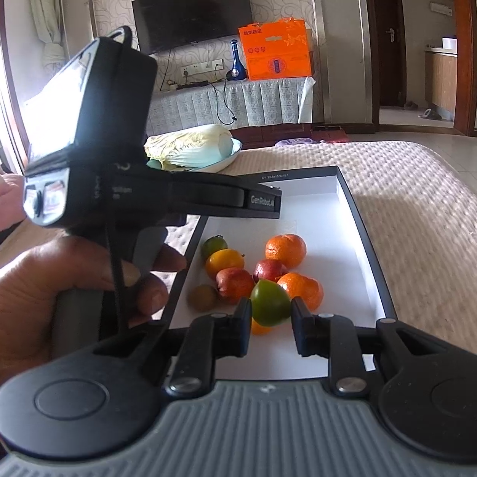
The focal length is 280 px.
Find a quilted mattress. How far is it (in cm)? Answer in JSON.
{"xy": [460, 279], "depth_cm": 24.2}
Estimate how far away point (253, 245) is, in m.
0.330
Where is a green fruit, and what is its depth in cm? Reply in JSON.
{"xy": [217, 243], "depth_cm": 30.4}
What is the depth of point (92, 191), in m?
0.089
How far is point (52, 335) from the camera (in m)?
0.104
